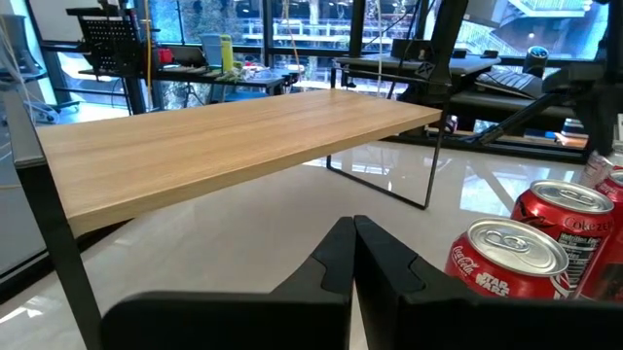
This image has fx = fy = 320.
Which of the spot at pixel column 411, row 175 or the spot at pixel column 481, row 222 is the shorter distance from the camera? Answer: The spot at pixel column 481, row 222 sits closer.
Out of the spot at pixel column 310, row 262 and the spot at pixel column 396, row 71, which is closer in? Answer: The spot at pixel column 310, row 262 is nearer.
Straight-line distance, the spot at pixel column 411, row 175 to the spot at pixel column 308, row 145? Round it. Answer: Straight line: 36 cm.
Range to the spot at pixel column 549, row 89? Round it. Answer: 40 cm.
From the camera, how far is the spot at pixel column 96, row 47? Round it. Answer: The depth is 210 cm.
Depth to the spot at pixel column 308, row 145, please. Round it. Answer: Maybe 27 cm.
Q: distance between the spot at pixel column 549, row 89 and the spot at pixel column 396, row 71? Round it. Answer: Estimated: 70 cm.
